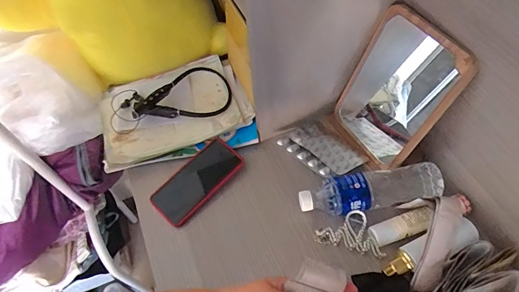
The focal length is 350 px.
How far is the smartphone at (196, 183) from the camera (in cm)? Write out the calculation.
Opposite edges: (162, 215), (231, 148)
True size parallel to the image plane ≈ 17.0 cm
Size in pixels = √((231 - 162)² + (215 - 148)²) = 96 px
Distance = focal length × true size / size in pixels = 350 × 17.0 / 96 = 62.0 cm
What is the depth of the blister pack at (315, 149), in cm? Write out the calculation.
Opposite edges: (276, 141), (366, 161)
True size parallel to the image plane ≈ 16.5 cm
Size in pixels = √((366 - 276)² + (161 - 141)²) = 92 px
Distance = focal length × true size / size in pixels = 350 × 16.5 / 92 = 62.8 cm
